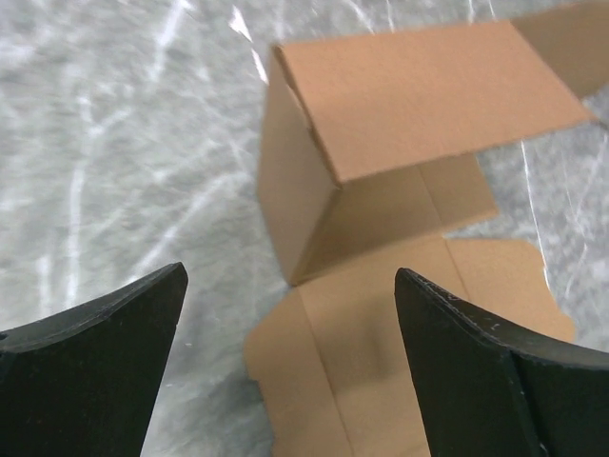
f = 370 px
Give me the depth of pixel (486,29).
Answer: Maybe 6.0 in.
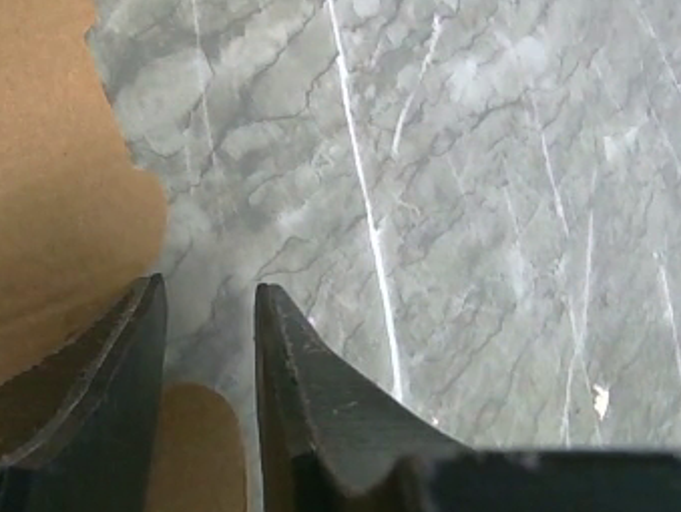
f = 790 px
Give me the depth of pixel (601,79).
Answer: Maybe 10.5 in.
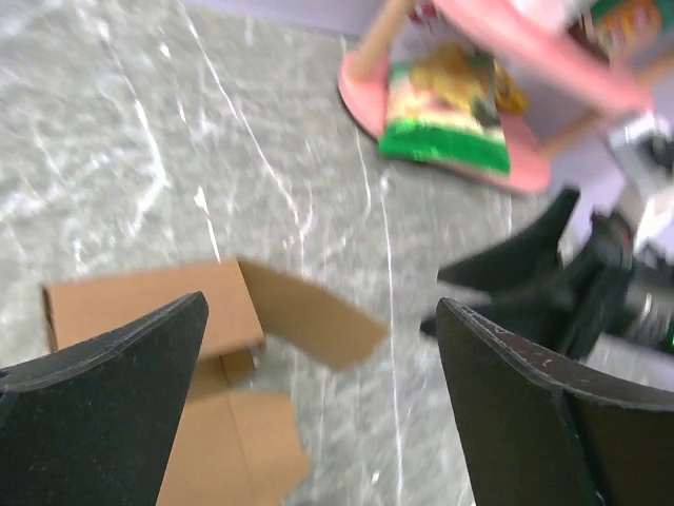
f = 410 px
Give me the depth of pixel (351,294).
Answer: Maybe 16.7 in.
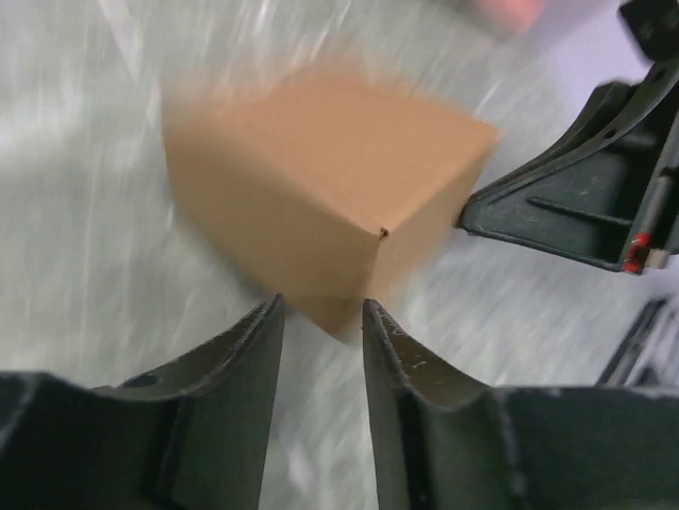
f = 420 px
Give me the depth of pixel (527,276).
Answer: Maybe 15.4 in.
